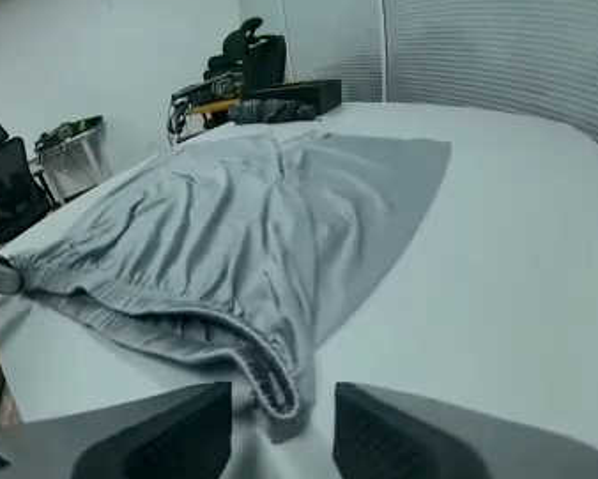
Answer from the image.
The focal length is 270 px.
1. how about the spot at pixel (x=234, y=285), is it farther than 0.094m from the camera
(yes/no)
Yes.
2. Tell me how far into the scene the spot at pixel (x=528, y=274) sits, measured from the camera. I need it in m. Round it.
0.15
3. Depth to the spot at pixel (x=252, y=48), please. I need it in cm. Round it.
101
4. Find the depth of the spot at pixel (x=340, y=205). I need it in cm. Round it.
26
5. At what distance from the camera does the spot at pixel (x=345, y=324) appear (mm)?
148
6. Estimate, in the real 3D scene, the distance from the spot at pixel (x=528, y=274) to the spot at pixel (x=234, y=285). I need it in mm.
205
